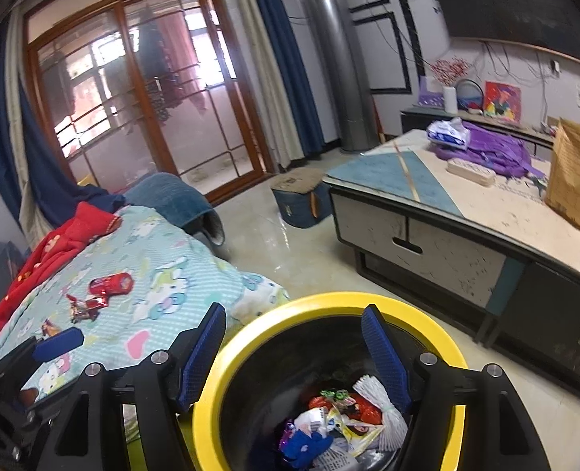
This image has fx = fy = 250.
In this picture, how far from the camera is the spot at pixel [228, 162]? 2126 millimeters
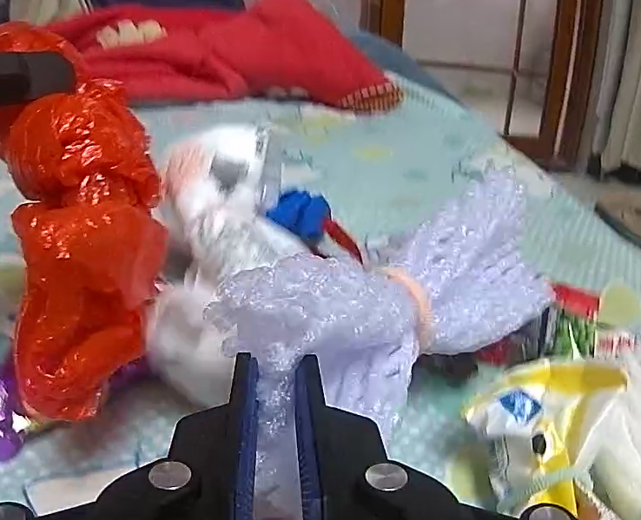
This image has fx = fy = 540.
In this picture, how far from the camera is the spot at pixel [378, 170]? 411 millimeters
